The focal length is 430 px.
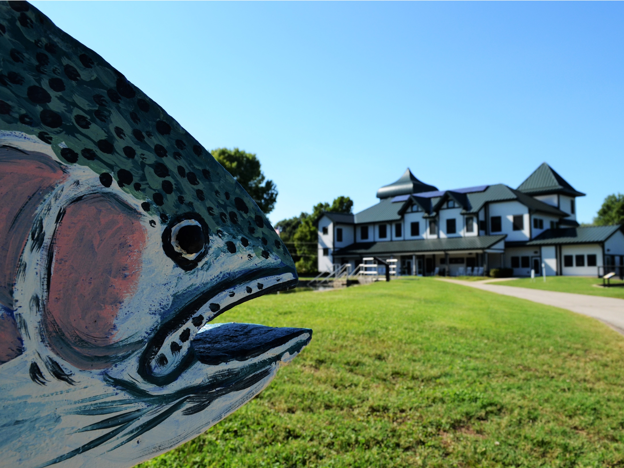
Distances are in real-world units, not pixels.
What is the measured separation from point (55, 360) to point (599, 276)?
37.9 m

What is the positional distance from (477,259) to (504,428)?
35029mm

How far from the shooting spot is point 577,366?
7.61 meters

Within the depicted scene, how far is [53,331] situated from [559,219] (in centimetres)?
4675

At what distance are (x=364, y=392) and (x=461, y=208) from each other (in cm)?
3541

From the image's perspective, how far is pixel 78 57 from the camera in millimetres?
880

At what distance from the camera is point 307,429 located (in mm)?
4493

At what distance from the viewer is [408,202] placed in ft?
133

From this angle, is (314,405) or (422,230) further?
(422,230)

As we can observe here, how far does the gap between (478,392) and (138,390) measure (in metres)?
5.92

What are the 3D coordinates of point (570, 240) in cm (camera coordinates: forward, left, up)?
(3433, -2078, -54)

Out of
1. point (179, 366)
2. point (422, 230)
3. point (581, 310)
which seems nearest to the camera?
point (179, 366)

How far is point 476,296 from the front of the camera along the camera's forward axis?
18.1 metres

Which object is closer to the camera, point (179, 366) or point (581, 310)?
point (179, 366)

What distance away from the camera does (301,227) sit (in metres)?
47.6

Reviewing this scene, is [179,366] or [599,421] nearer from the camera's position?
[179,366]

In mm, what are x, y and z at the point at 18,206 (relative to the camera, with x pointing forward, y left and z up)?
(761, 514, 48)

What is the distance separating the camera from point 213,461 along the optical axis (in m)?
3.87

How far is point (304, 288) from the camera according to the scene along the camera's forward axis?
2620 centimetres

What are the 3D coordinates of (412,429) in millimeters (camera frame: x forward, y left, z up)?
(4658, -1088, -2127)

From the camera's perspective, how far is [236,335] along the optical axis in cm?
118

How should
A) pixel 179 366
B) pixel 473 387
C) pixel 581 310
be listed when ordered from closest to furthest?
pixel 179 366 < pixel 473 387 < pixel 581 310

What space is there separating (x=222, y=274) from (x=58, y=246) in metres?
0.32
